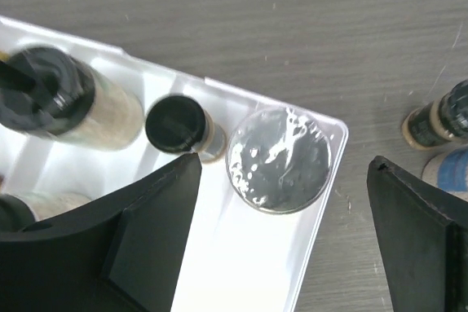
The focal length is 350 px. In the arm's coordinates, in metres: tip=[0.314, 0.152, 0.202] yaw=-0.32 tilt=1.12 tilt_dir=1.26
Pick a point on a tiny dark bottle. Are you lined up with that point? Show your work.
Tiny dark bottle: at (463, 116)
Where the gripper would land if lowered straight down: (283, 171)
Gap right in the image ≈ 0.119 m
Gap up in the image ≈ 0.041 m
Image right, in the arm's axes = (cos(yaw), sin(yaw)) = (cos(-0.32), sin(-0.32)) = (0.949, -0.315)
Image up, in the arm's axes = (-sin(yaw), cos(yaw)) = (0.315, 0.949)
Move = gap right × image right + gap up × image up = 0.119 × (0.949, -0.315) + 0.041 × (0.315, 0.949) = (0.126, 0.001) m
Target = tip + move = (0.314, 0.152) + (0.126, 0.001) = (0.440, 0.153) m
Length of the move = √(0.126² + 0.001²) = 0.126 m
Lined up (within 0.02 m)? 0.126 ≥ 0.02, so no
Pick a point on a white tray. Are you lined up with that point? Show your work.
White tray: at (249, 246)
Where the gripper would land if lowered straight down: (283, 171)
Gap right in the image ≈ -0.038 m
Gap up in the image ≈ -0.051 m
Image right, in the arm's axes = (cos(yaw), sin(yaw)) = (cos(-0.32), sin(-0.32)) = (0.949, -0.315)
Image up, in the arm's axes = (-sin(yaw), cos(yaw)) = (0.315, 0.949)
Move = gap right × image right + gap up × image up = -0.038 × (0.949, -0.315) + (-0.051) × (0.315, 0.949) = (-0.052, -0.036) m
Target = tip + move = (0.314, 0.152) + (-0.052, -0.036) = (0.262, 0.116) m
Length of the move = √((-0.052)² + (-0.036)²) = 0.063 m
Lined up (within 0.02 m)? 0.063 ≥ 0.02, so no
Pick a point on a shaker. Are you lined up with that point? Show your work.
Shaker: at (55, 100)
Where the gripper would land if lowered straight down: (283, 171)
Gap right in the image ≈ -0.154 m
Gap up in the image ≈ 0.051 m
Image right, in the arm's axes = (cos(yaw), sin(yaw)) = (cos(-0.32), sin(-0.32)) = (0.949, -0.315)
Image up, in the arm's axes = (-sin(yaw), cos(yaw)) = (0.315, 0.949)
Move = gap right × image right + gap up × image up = -0.154 × (0.949, -0.315) + 0.051 × (0.315, 0.949) = (-0.130, 0.097) m
Target = tip + move = (0.314, 0.152) + (-0.130, 0.097) = (0.184, 0.249) m
Length of the move = √((-0.130)² + 0.097²) = 0.162 m
Lined up (within 0.02 m)? 0.162 ≥ 0.02, so no
